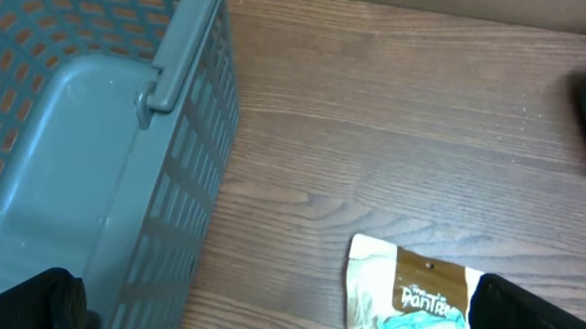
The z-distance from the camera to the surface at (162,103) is 16.4 centimeters.
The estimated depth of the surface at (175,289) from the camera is 32.1 centimeters.
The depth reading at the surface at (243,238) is 42.7 centimeters.
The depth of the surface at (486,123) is 45.4 centimeters.
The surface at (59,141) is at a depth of 44.2 centimeters.
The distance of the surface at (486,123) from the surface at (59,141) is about 47.5 centimeters.
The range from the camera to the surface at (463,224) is 42.4 centimeters.
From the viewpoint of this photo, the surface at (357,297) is 38.5 centimeters away.
